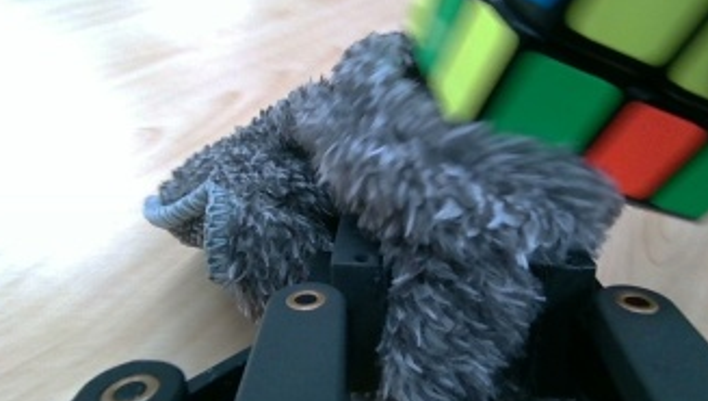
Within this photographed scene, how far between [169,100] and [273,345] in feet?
0.729

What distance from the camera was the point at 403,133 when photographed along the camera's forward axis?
0.079m

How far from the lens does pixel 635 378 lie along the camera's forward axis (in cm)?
5.4

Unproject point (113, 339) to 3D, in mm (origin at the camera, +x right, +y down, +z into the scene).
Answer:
(-79, 46, 160)

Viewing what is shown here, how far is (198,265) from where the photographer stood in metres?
0.184

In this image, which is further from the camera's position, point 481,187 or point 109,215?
point 109,215

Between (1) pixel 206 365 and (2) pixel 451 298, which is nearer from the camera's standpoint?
(2) pixel 451 298

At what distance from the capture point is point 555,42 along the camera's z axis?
2.41 inches

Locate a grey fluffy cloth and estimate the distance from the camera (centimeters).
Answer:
[444, 198], 7.1 centimeters

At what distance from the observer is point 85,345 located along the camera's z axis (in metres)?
0.157

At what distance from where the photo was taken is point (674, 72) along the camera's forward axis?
0.061m

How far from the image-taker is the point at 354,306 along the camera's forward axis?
78mm

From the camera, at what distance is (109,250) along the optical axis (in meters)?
0.185

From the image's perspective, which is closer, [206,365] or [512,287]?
[512,287]

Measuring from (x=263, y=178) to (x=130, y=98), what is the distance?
176 mm

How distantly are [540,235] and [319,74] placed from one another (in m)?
0.242

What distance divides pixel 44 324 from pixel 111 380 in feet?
0.404

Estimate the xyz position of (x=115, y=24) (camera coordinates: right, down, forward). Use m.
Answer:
(-0.145, -0.108, 0.306)
